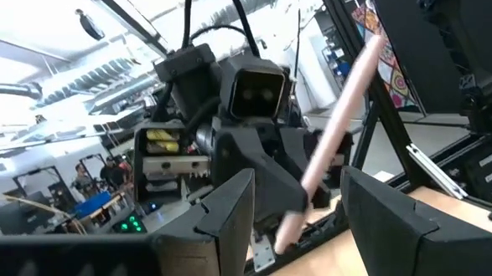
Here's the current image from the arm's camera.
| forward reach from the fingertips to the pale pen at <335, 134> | 41 mm |
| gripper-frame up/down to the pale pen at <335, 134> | 2 mm up |
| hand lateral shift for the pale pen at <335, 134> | 25 mm to the right |
